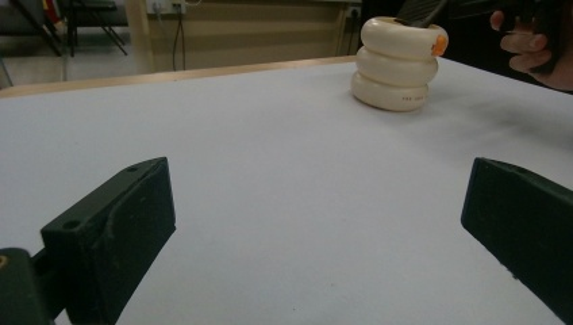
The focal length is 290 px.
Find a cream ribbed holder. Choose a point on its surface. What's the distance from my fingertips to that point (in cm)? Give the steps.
Where the fingertips would meet: at (312, 167), depth ≈ 11.2 cm
Cream ribbed holder: at (396, 62), depth ≈ 34.4 cm
Forward = object depth - fingertip depth = 34.4 - 11.2 = 23.2 cm
Right of the fingertips ≈ 12.0 cm
Down from the fingertips ≈ -11.9 cm
Total distance = √(forward² + right² + down²) = √(23.2² + 12.0² + (-11.9)²) = 28.7 cm
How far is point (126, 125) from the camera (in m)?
0.29
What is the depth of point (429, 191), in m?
0.24
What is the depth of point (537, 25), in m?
0.31
